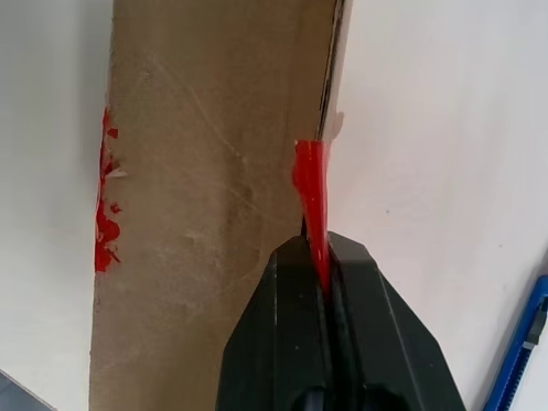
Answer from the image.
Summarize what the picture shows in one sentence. A black gripper is pinching a red strip beside a piece of brown cardboard on a white surface.
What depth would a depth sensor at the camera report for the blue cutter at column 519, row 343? Maybe 242 mm.
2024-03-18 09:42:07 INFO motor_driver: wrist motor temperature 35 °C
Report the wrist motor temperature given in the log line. 35 °C
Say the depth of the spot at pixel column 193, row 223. I'd say 111 mm.
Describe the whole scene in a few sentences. A black gripper reaches in from the bottom and holds a strip of shiny red material at the edge of a brown cardboard piece. The cardboard lies on a white surface and has torn red scraps along its left edge. A blue tool that looks like a utility knife is partly visible at the right.
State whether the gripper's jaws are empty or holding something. Holding something
